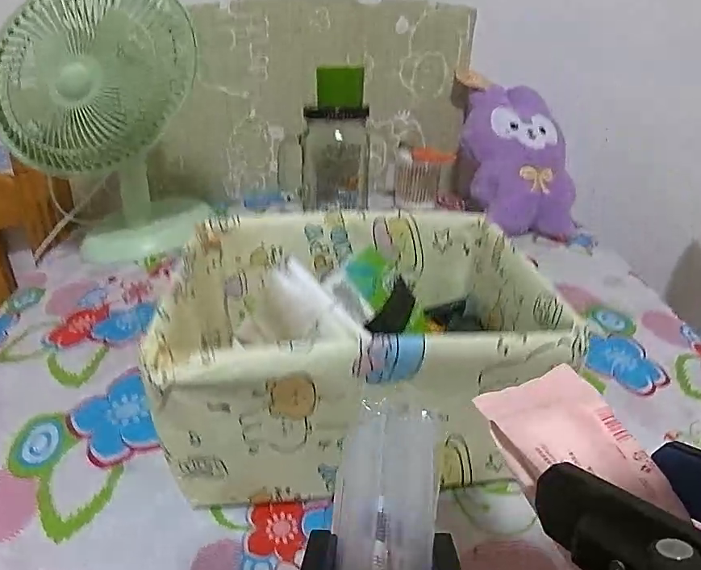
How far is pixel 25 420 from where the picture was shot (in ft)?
0.958

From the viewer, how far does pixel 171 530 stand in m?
0.220

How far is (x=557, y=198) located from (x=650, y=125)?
0.291 meters

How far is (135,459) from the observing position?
263 millimetres

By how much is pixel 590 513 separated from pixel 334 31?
0.648 m

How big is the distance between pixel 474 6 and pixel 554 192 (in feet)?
0.932

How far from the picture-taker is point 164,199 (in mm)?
620

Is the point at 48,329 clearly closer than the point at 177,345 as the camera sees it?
No

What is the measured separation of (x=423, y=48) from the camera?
2.027 ft

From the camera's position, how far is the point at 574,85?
645 millimetres

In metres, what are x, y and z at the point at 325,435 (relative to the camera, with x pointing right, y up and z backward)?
(-0.011, -0.065, -0.208)

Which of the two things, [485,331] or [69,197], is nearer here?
[485,331]

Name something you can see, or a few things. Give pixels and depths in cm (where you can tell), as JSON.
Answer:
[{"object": "pink packet", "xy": [572, 435], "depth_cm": 12.2}, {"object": "glass jar", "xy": [336, 159]}, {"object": "clear plastic packet", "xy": [383, 563]}, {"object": "green fan", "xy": [95, 95], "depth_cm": 39.4}, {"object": "purple plush", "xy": [520, 159], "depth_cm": 56.9}, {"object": "pale yellow cartoon-print fabric box", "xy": [289, 409], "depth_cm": 19.8}]

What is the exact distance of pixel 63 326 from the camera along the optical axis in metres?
0.403

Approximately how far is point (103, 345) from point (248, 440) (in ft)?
0.763

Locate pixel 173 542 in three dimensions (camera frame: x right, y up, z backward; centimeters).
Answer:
(-9.2, -12.3, -21.4)

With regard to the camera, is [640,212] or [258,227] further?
[640,212]

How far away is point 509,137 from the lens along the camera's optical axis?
0.578 metres
